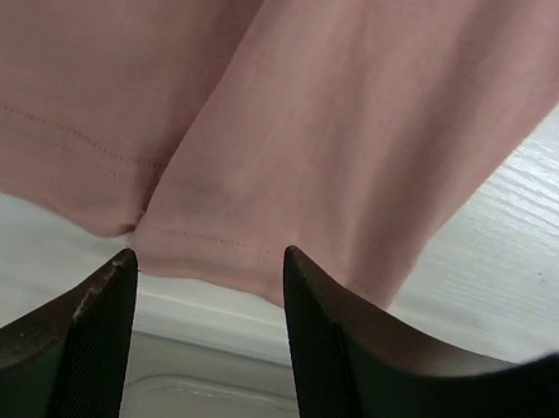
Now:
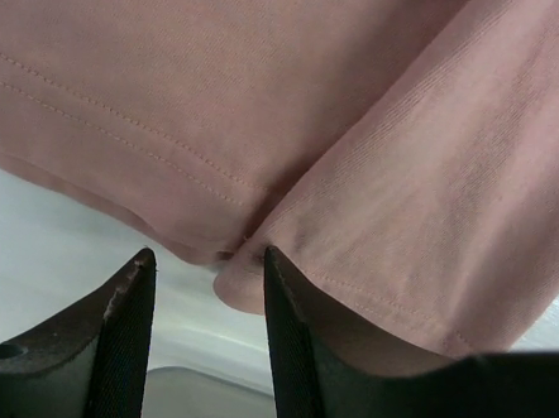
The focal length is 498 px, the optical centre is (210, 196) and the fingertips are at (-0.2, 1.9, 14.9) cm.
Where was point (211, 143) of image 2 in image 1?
[96, 129]
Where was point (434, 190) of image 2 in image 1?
[301, 153]
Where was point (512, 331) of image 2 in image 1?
[399, 274]
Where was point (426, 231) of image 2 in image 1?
[304, 191]
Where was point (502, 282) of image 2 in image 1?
[382, 230]
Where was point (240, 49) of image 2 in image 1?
[105, 46]
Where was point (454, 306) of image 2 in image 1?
[347, 257]
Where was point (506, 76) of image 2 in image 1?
[341, 46]
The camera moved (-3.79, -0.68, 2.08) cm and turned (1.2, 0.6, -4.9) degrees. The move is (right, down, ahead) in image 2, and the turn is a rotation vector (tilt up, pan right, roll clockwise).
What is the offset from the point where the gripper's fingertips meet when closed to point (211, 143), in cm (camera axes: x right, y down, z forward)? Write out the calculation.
In image 1: (96, 129)
Lens distortion: small
Without the rotation = (96, 129) rotated by (-1.2, -0.6, 4.9) degrees = (97, 130)
Shift in x = 97 − 211 = -114 px
Pixels from centre = 97 − 210 = -113 px
Depth = (focal length × move right − pixels from centre × move ahead) / shift = (498 × (-3.79) − (-113) × 2.08) / (-114) = (-1887.42 − (-235.04)) / (-114) = -1652.38 / (-114) = 14.5 cm
Right of the camera = (x − centre x) × depth / focal length = (211 − 210) × 14.5 / 498 = 0.0 cm
Down from the camera = (y − centre y) × depth / focal length = (143 − 196) × 14.5 / 498 = -1.5 cm
From the fingertips = (right, down, depth) − fingertips = (0.0, -1.5, 14.5) − (-0.2, 1.9, 14.9) = (0.2, -3.4, -0.4) cm
Between the fingers? no
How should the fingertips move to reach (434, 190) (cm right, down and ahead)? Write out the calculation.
In image 1: (301, 153)
Lens distortion: small
Without the rotation = (301, 153) rotated by (-1.2, -0.6, 4.9) degrees = (298, 171)
Shift in x = 298 − 434 = -136 px
Pixels from centre = 298 − 210 = 88 px
Depth = (focal length × move right − pixels from centre × move ahead) / shift = (498 × (-3.79) − 88 × 2.08) / (-136) = (-1887.42 − 183.04) / (-136) = -2070.46 / (-136) = 15.2 cm
Right of the camera = (x − centre x) × depth / focal length = (434 − 210) × 15.2 / 498 = 6.8 cm
Down from the camera = (y − centre y) × depth / focal length = (190 − 196) × 15.2 / 498 = -0.2 cm
From the fingertips = (right, down, depth) − fingertips = (6.8, -0.2, 15.2) − (-0.2, 1.9, 14.9) = (7.0, -2.1, 0.3) cm
Between the fingers? no
